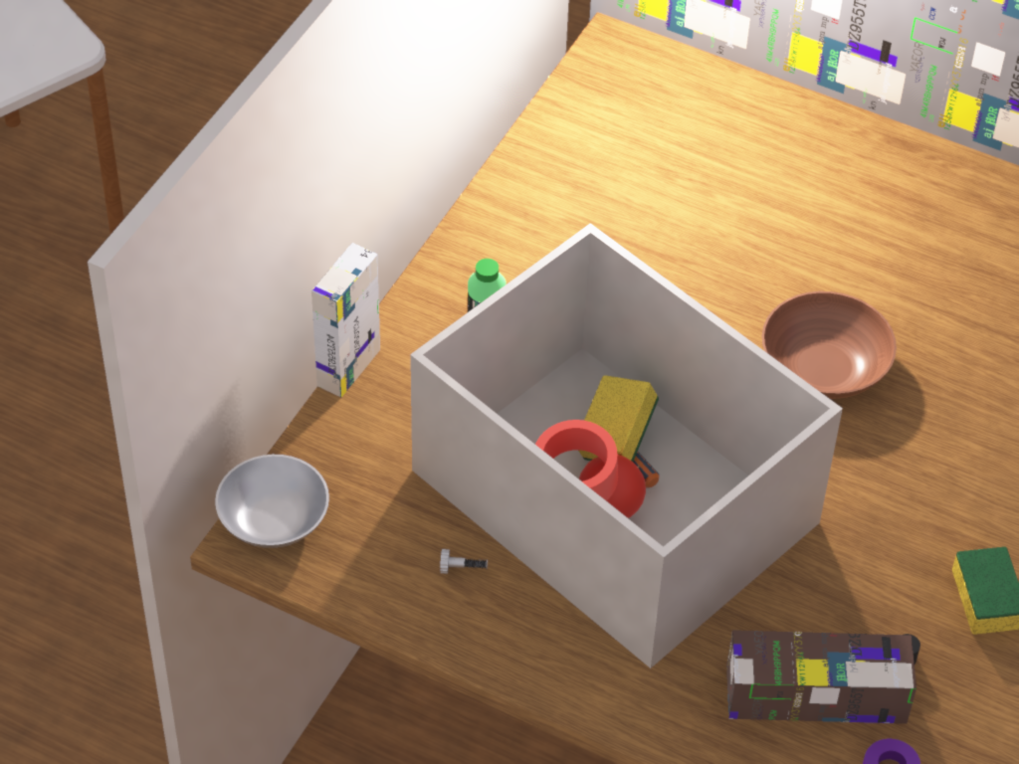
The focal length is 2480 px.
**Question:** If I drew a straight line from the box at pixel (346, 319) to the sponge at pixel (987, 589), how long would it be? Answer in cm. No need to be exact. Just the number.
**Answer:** 83

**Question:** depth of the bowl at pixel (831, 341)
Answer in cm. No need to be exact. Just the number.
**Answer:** 318

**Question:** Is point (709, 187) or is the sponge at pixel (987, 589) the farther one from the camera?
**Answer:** point (709, 187)

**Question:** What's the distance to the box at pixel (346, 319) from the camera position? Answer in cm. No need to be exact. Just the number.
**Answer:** 302

